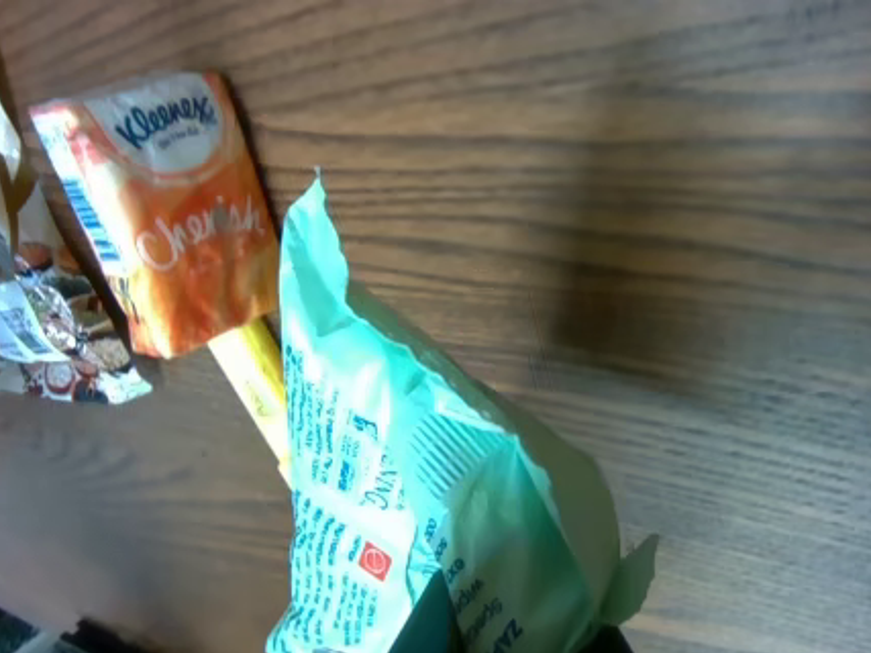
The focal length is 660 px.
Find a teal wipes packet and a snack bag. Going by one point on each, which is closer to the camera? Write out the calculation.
Teal wipes packet: pixel (443, 488), depth ≈ 8.6 cm
Snack bag: pixel (145, 145), depth ≈ 18.3 cm
Comparison: 8.6 < 18.3
Answer: teal wipes packet
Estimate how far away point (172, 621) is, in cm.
44.0
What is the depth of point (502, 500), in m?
0.084
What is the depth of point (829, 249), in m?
0.147
